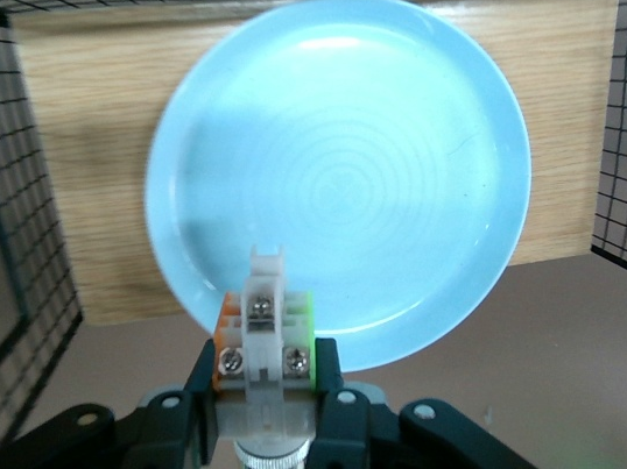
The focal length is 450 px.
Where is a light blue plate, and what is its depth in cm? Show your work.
Location: (343, 178)
Edges: (158, 124), (522, 229)
Apparent size = √((522 - 158)² + (229 - 124)²) = 379 px
True size ≈ 18.5 cm
Depth = focal length · true size / apparent size = 450 · 18.5 / 379 = 22.0 cm
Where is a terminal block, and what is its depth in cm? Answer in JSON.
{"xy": [263, 318], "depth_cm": 12.4}
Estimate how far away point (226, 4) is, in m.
0.199
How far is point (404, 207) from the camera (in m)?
0.236
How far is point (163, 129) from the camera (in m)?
0.195
